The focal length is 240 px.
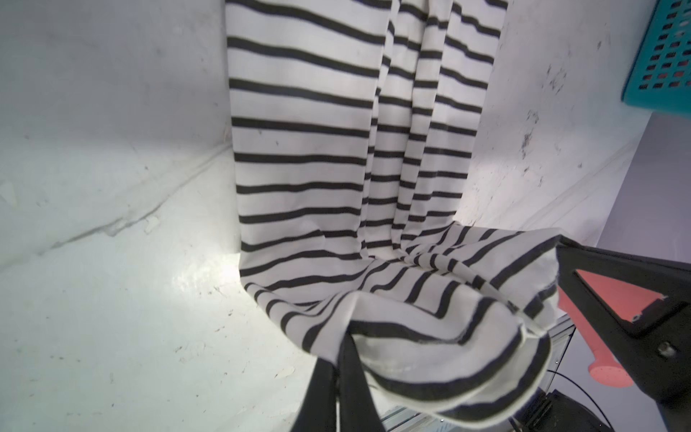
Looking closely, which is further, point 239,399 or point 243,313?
point 239,399

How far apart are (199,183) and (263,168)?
3.8 cm

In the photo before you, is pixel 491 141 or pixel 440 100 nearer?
pixel 440 100

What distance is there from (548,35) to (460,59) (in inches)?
5.01

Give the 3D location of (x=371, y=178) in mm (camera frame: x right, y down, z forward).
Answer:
(26, -26, 198)

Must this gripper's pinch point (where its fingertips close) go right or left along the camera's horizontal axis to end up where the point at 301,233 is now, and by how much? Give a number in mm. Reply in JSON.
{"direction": "left", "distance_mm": 27}

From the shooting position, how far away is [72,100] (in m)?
0.113

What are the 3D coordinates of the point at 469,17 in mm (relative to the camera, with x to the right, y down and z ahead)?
(103, -144, 192)

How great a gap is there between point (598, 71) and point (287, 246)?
0.422 meters

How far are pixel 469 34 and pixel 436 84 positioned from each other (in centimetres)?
5.3

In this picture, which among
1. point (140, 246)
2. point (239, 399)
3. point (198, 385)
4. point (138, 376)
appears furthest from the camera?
point (239, 399)

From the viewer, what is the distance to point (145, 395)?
0.170 metres

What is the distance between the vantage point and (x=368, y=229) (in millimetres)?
212

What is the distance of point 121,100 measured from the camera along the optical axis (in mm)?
120

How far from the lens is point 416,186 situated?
0.701ft

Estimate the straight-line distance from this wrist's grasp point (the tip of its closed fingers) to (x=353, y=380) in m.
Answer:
0.025

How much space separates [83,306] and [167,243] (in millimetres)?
54

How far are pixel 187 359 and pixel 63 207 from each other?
4.69 inches

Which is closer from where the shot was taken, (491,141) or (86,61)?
(86,61)

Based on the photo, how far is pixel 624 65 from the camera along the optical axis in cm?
32.1

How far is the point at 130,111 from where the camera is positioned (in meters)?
0.123

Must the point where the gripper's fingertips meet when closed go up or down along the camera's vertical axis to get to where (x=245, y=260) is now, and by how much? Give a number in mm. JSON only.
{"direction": "up", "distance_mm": 20}

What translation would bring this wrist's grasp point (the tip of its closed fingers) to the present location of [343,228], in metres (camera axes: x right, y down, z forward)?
(0.003, -0.039, 0.098)

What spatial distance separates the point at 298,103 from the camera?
0.152 m

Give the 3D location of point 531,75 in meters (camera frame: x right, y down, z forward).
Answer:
(0.196, -0.130, 0.247)

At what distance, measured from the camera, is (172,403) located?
18.1 cm

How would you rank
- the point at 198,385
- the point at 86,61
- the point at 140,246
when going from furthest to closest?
the point at 198,385 > the point at 140,246 > the point at 86,61
